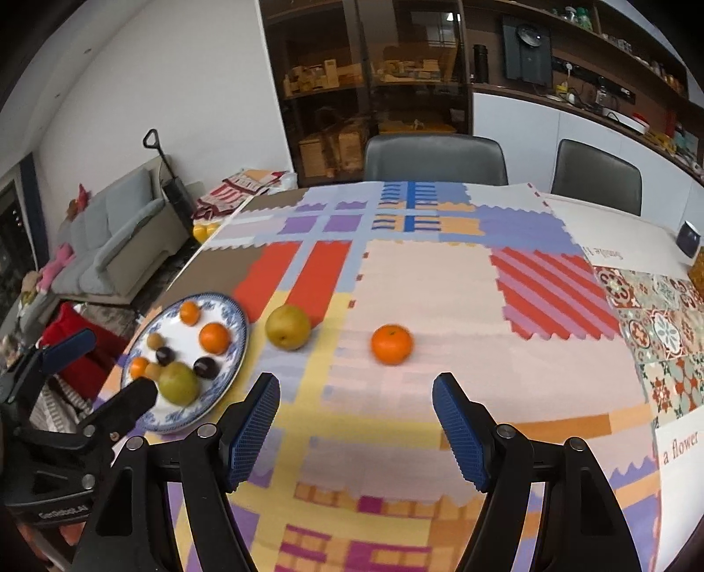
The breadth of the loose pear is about 4.9 centimeters.
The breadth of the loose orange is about 4.3 centimeters.
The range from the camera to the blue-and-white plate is 31.6 centimeters.
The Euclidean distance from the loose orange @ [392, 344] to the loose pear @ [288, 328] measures 10.4 centimeters.
